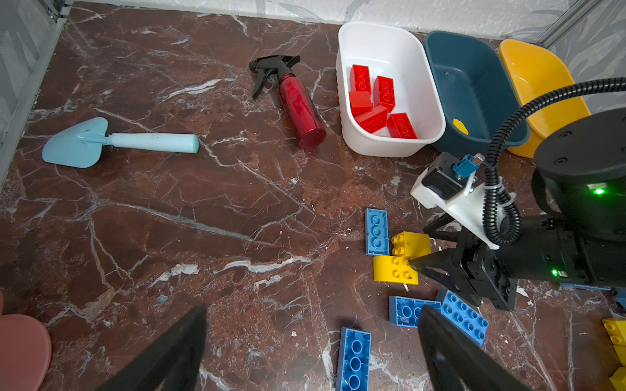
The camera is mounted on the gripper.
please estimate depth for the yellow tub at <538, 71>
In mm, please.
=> 499mm.
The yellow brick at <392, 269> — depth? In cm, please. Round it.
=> 30cm.
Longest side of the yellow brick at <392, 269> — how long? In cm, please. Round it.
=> 6cm.
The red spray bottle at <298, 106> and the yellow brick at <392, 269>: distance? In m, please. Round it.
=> 0.26m.
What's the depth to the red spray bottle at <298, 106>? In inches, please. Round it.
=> 13in.
